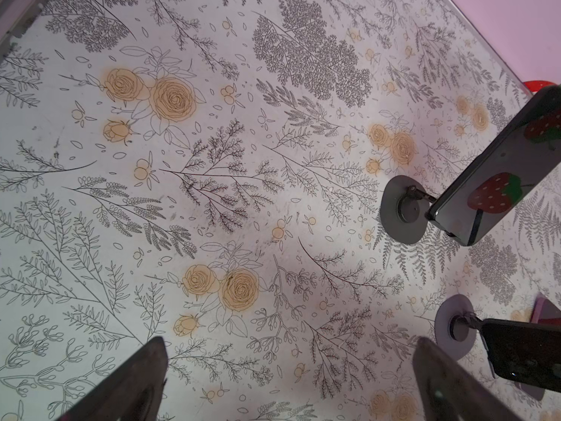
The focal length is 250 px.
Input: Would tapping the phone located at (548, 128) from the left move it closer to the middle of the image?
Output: no
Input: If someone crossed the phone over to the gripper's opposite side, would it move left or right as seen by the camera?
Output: left
